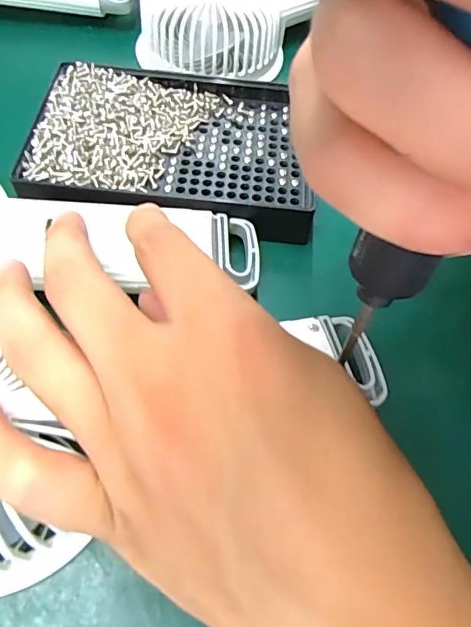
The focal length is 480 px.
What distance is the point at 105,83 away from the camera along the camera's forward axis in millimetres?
244

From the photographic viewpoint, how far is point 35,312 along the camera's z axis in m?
0.14

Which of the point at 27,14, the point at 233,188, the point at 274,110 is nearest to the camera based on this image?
the point at 233,188

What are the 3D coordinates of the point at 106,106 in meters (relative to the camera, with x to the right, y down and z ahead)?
(-0.065, -0.104, 0.237)

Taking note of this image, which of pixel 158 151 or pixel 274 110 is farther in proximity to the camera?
pixel 274 110

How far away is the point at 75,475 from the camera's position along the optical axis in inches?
4.94

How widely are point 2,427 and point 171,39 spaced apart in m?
0.23

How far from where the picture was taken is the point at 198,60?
0.27 meters

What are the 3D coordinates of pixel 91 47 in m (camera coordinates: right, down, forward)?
(-0.095, -0.176, 0.313)

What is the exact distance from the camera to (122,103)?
0.24 metres

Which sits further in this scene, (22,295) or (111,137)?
(111,137)

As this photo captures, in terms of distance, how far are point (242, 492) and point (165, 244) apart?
75 millimetres

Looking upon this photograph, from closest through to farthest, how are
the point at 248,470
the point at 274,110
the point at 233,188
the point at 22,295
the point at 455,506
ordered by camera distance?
the point at 248,470, the point at 22,295, the point at 455,506, the point at 233,188, the point at 274,110

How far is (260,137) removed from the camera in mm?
246

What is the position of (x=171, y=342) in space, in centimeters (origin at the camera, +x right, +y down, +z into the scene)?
(-1.7, 0.7, 12.3)

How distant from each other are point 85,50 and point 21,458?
0.950 ft

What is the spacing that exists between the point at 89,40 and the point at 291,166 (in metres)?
0.18

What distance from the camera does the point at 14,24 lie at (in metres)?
0.30

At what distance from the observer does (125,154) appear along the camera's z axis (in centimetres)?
22.6

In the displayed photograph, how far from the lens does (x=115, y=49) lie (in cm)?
31.4

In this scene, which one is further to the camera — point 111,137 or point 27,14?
point 27,14

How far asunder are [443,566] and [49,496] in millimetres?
98

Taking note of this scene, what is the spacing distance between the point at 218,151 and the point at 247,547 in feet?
0.61
